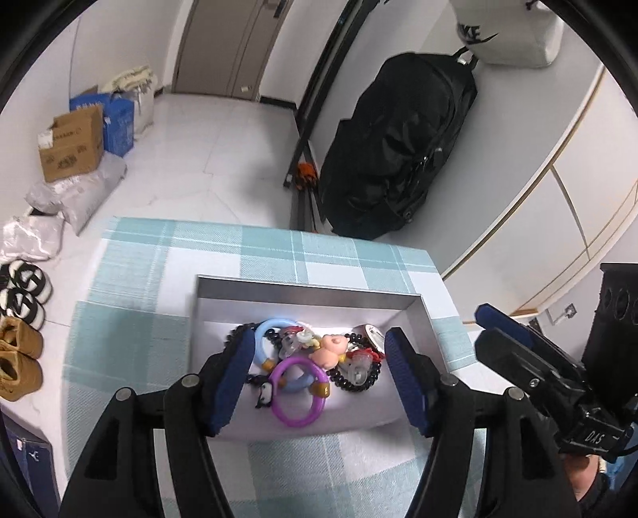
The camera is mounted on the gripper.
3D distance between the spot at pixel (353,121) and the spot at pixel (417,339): 472 mm
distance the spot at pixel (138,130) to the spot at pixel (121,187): 490 mm
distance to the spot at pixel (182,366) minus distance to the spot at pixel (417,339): -42 mm
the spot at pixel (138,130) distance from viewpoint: 902 mm
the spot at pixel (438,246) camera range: 444 mm
